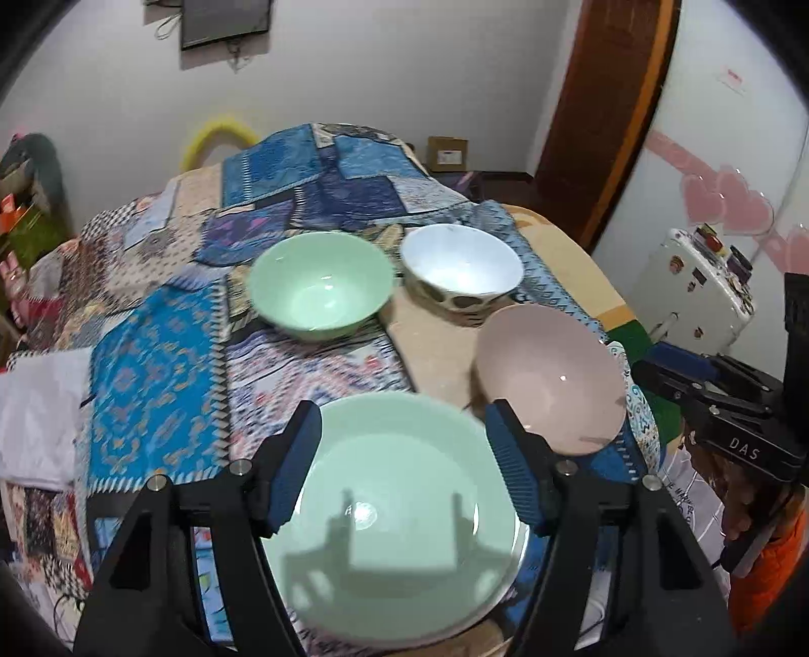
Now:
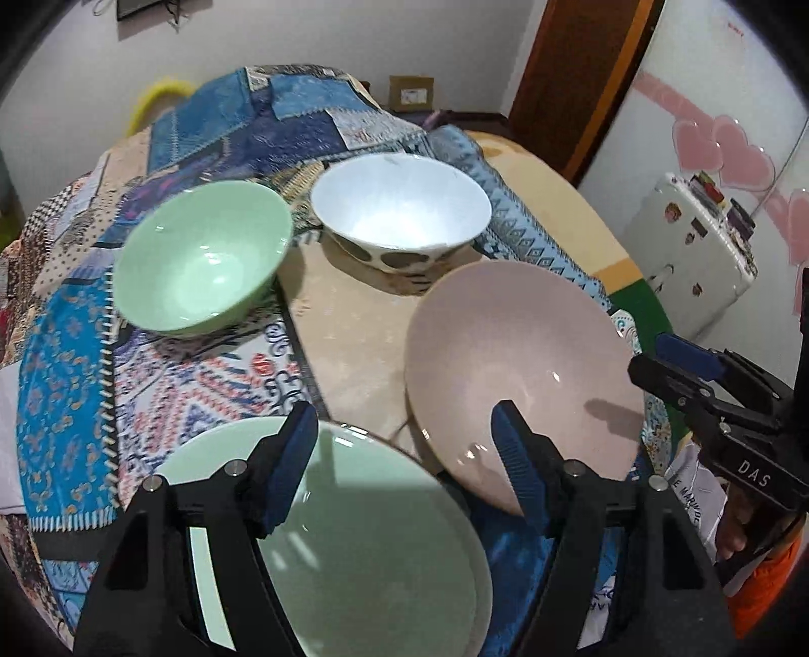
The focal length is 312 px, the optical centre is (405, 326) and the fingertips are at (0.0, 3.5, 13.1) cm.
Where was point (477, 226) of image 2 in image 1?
[513, 282]
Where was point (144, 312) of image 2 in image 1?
[284, 317]
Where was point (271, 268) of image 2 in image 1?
[384, 299]
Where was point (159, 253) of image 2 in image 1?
[280, 277]
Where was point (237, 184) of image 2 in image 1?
[345, 237]
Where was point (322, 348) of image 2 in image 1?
[414, 355]
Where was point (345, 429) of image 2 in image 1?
[442, 403]
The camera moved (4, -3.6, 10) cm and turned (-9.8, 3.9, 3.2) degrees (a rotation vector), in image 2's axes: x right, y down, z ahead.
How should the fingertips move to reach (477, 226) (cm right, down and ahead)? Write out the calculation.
In image 1: (513, 282)
Lens distortion: too large to triangulate
Depth ~ 21.9 cm
Right of the camera ~ 5.3 cm
Down from the camera ~ -7.5 cm
Offset = (right, down, depth) - fingertips = (5.3, -7.5, 21.9) - (0.0, 3.5, 13.1) = (5.3, -11.0, 8.8) cm
Between the fingers? no
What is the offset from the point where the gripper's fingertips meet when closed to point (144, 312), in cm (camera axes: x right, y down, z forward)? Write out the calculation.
In image 1: (284, 317)
Lens distortion: too large to triangulate
Depth ~ 15.6 cm
Right of the camera ~ -17.7 cm
Down from the camera ~ -1.0 cm
Offset = (right, down, depth) - fingertips = (-17.7, -1.0, 15.6) - (0.0, 3.5, 13.1) = (-17.7, -4.5, 2.5) cm
Between the fingers? no
